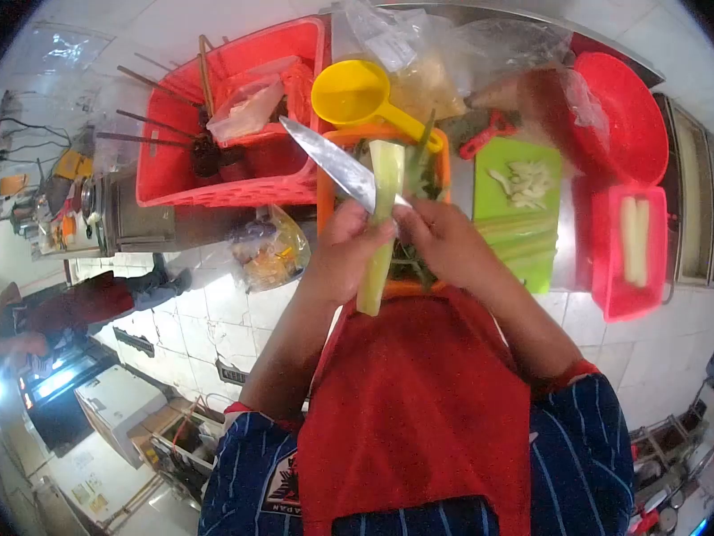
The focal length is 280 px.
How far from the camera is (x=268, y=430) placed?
0.299 m

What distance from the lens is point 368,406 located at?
0.764 ft

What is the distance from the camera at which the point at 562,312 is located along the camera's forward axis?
4.090ft

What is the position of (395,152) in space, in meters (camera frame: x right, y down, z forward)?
(0.041, -0.122, 0.272)

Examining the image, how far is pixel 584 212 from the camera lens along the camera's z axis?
0.448 metres

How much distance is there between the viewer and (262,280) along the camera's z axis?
110.9cm

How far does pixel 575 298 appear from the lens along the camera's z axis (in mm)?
1236

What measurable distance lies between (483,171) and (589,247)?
0.311 meters

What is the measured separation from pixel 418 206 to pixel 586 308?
5.399 ft

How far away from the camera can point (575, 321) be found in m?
1.230

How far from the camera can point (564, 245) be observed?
472mm

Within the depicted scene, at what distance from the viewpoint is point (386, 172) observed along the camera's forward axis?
0.902 ft

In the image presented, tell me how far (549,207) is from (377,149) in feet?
1.450

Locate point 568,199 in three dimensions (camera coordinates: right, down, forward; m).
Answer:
(0.465, -0.156, 0.459)

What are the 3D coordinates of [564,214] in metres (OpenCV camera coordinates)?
(0.453, -0.122, 0.466)

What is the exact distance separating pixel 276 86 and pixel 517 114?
2.008 ft
